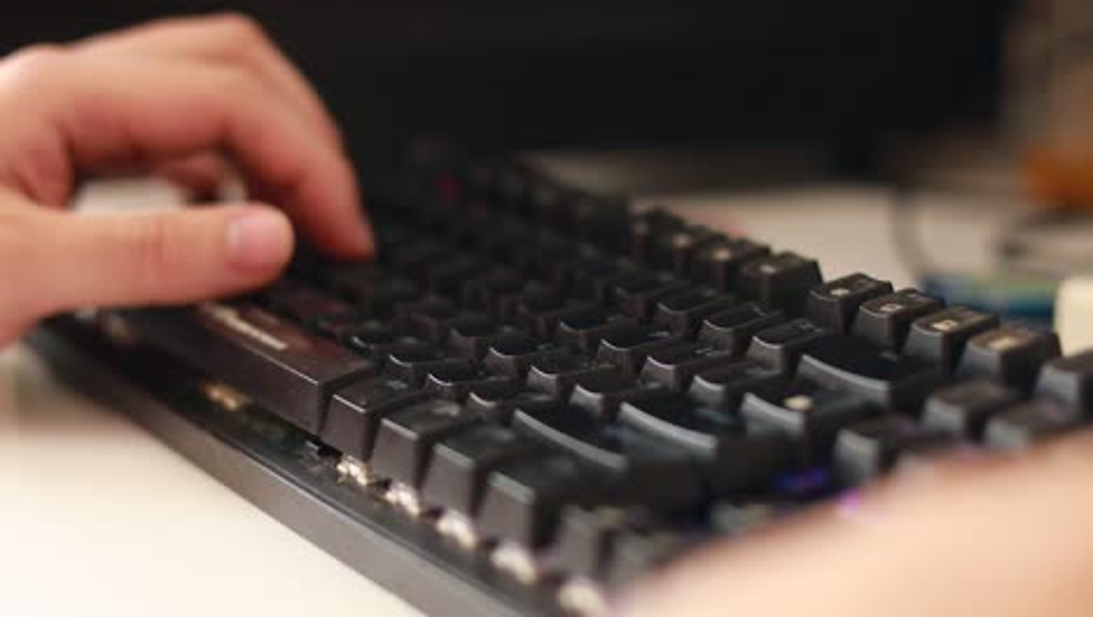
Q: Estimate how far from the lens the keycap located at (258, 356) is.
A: The depth is 24.5 inches.
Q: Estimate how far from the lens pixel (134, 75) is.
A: The depth is 29.5 inches.
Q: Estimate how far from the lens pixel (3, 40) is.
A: The depth is 35.4 inches.
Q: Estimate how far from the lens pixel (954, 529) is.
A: The depth is 17.9 inches.
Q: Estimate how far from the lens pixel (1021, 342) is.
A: The depth is 21.5 inches.
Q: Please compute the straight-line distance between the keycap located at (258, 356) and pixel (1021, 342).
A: 8.6 inches
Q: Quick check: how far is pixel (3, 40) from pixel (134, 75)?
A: The distance is about 6.8 inches.
